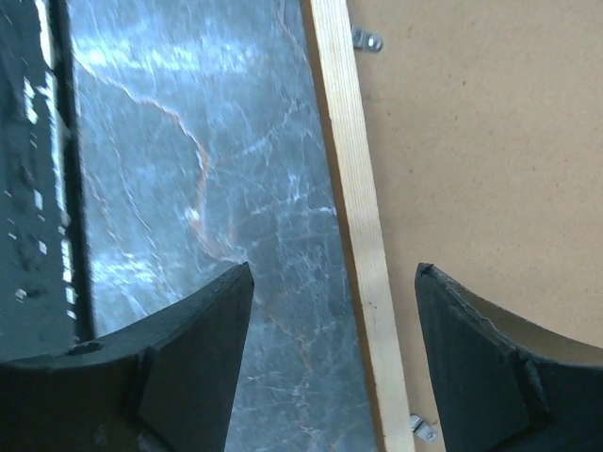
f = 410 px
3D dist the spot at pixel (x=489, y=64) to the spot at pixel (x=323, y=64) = 8.7cm
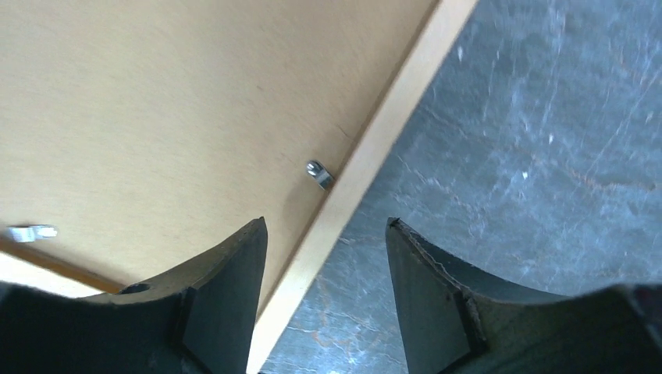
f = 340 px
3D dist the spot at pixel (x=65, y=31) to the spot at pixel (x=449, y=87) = 19.1cm
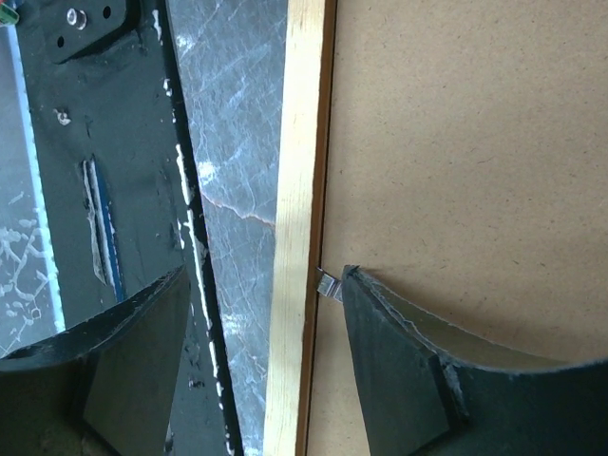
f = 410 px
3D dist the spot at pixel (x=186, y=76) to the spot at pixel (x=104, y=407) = 16.5cm
